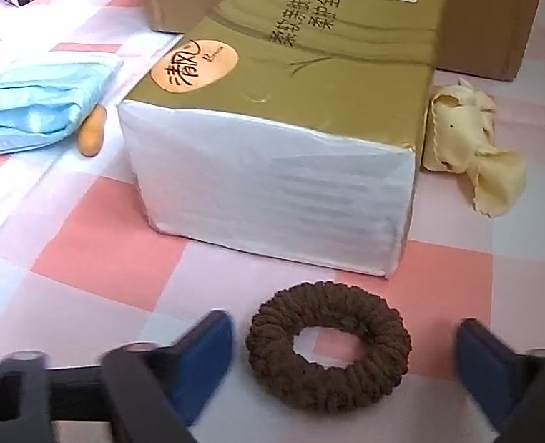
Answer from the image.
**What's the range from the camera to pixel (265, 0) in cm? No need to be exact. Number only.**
21

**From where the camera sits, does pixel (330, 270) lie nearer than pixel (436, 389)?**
no

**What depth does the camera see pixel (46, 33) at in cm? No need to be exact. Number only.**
34

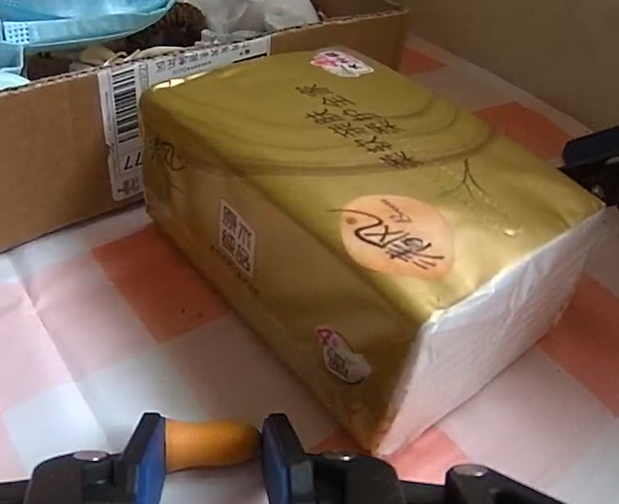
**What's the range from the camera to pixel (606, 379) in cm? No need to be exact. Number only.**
20

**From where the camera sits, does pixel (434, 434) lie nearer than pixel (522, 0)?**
yes

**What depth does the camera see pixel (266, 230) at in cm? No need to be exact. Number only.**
17

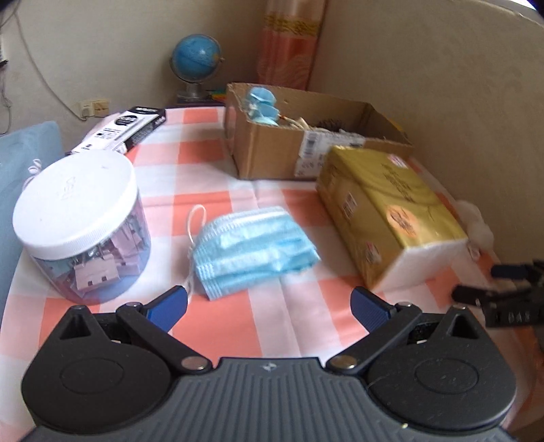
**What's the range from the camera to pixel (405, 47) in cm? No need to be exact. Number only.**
37

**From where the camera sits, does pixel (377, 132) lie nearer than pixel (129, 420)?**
no

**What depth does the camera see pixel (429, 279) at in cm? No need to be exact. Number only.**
21

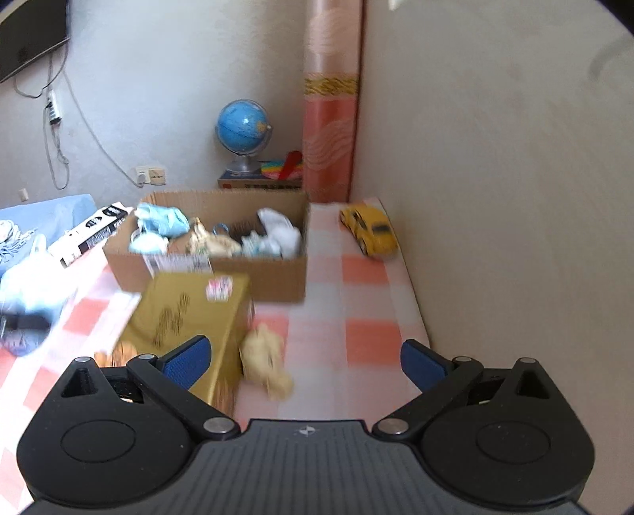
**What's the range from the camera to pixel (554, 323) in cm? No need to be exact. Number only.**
11

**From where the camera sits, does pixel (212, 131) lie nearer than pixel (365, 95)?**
no

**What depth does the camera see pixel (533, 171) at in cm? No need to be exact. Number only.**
13

